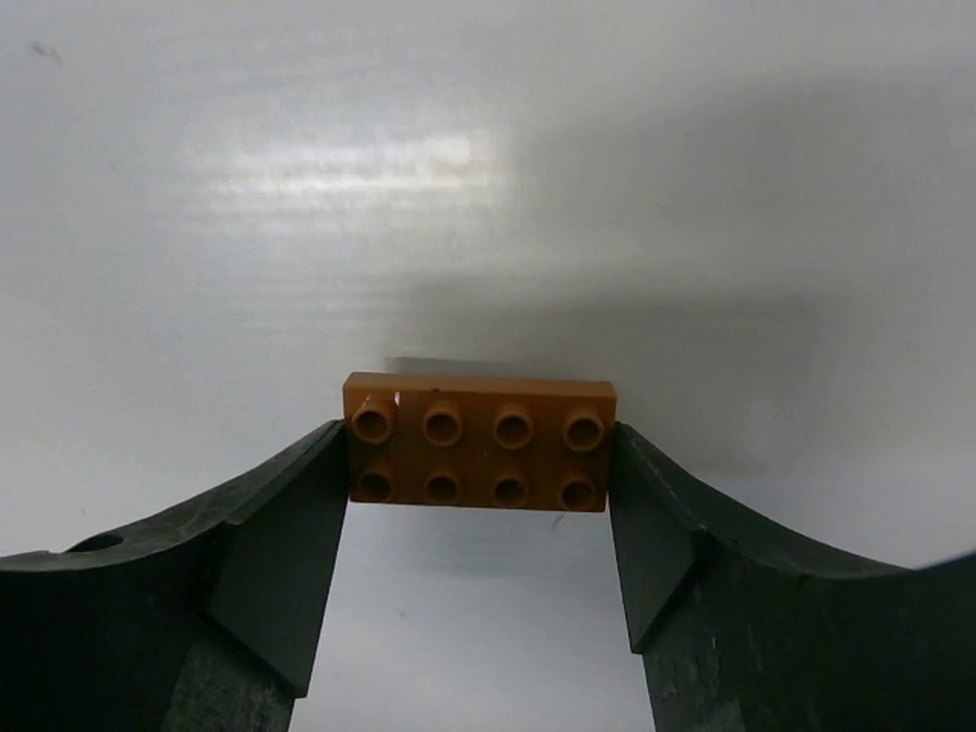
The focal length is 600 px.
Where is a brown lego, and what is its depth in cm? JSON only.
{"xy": [435, 441], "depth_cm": 13.3}
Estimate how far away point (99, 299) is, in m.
0.162
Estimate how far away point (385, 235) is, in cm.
15.0
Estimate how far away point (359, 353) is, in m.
0.160
